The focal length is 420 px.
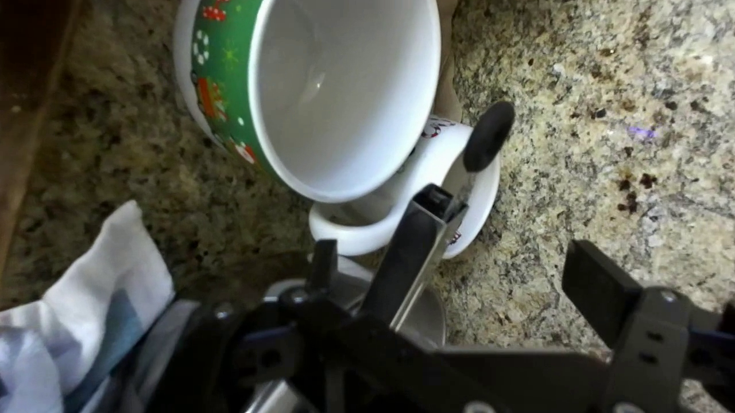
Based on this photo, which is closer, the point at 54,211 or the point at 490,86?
the point at 54,211

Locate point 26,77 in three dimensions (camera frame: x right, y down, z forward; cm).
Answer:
(-12.3, -4.6, 15.1)

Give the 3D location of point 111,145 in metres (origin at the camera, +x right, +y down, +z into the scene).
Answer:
(-0.122, -0.029, 0.199)

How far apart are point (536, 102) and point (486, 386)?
0.288m

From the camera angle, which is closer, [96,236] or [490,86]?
[96,236]

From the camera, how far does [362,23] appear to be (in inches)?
8.85

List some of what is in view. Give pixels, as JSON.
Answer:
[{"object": "utensil", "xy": [399, 261]}]

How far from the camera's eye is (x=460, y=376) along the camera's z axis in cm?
7.7

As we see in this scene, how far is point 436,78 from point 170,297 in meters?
0.178

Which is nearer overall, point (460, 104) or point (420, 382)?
point (420, 382)

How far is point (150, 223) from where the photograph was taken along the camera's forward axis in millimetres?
224

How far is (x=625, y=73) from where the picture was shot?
28.7cm

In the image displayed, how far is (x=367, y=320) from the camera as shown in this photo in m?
0.096

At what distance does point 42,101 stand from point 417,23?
0.536ft

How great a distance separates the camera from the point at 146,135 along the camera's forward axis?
0.684ft

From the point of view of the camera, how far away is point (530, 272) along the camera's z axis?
0.342 metres

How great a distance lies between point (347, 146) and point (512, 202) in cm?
17.1

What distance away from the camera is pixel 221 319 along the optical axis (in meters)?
0.102
